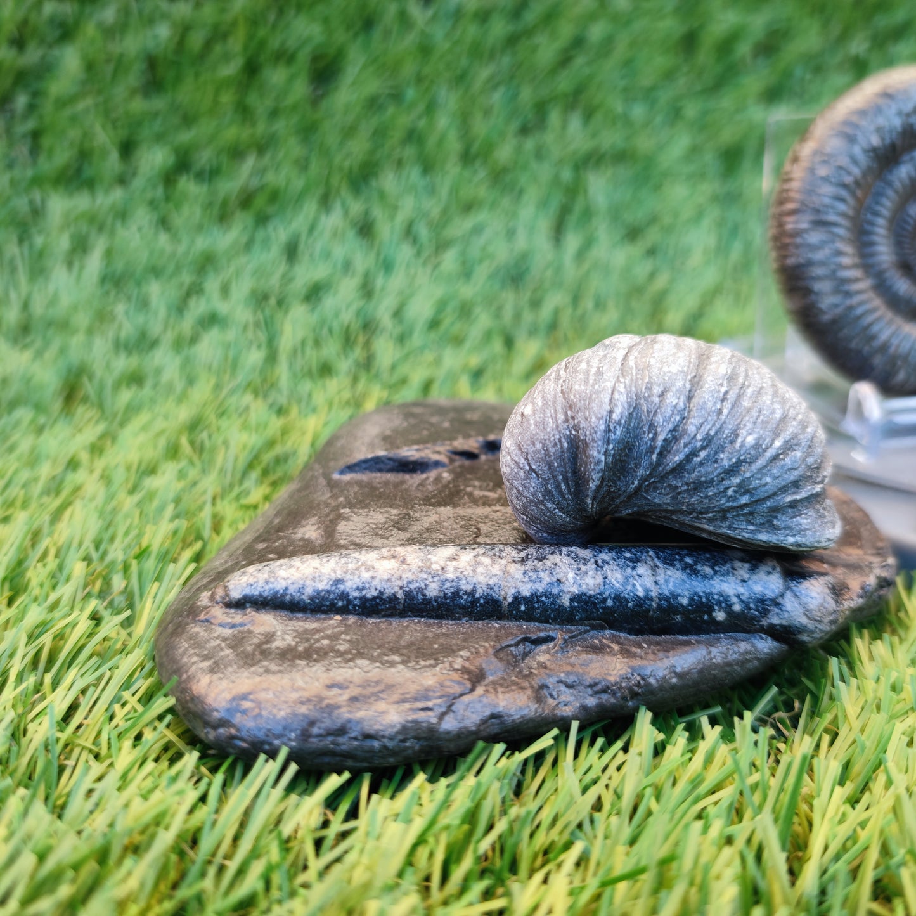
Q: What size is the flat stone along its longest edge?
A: approximately 120 mm
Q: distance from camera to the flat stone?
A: approximately 225 mm
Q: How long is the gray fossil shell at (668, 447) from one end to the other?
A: approximately 53 mm
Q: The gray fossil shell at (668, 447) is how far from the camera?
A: approximately 220 mm
